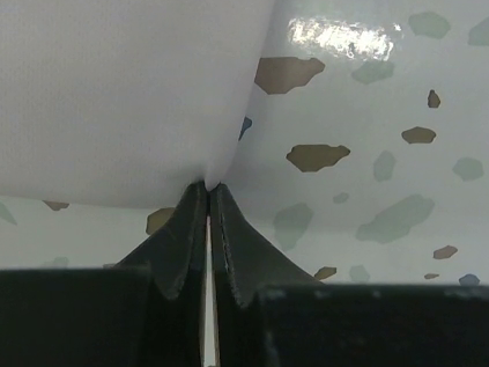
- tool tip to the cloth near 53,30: 69 mm
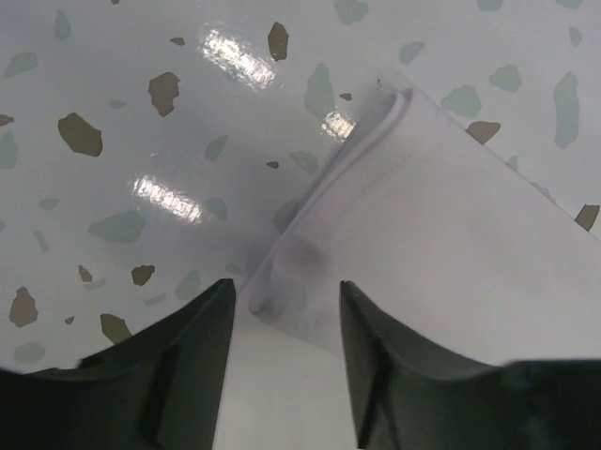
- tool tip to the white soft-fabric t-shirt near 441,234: 80 mm
